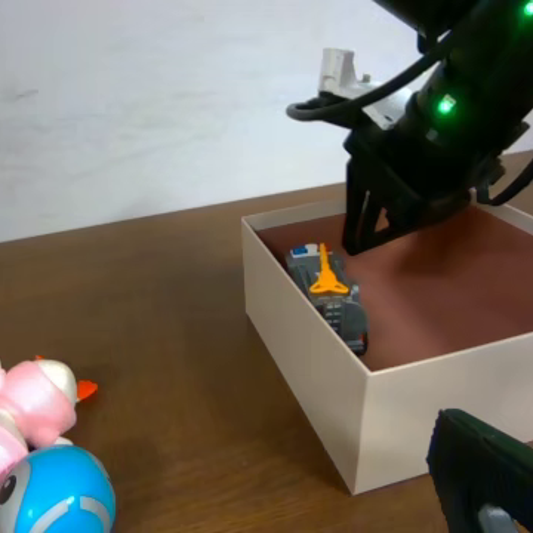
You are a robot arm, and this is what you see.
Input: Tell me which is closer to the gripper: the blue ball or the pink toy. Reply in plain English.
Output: The blue ball — that one's closer.
